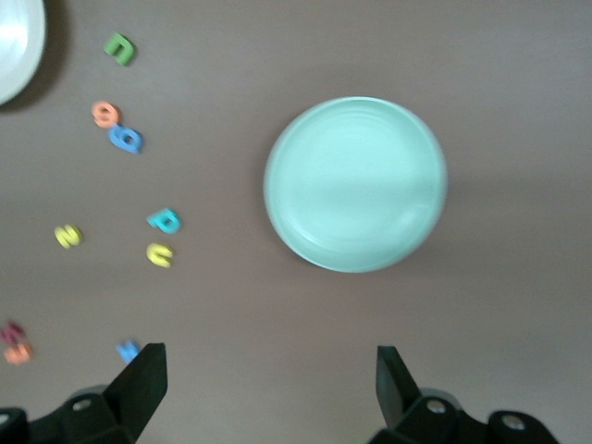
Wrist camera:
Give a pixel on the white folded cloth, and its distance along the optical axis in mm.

Not visible.

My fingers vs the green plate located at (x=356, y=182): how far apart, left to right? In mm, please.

Right 81 mm.

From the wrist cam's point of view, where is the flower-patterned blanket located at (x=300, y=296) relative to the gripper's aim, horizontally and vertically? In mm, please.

Not in view.

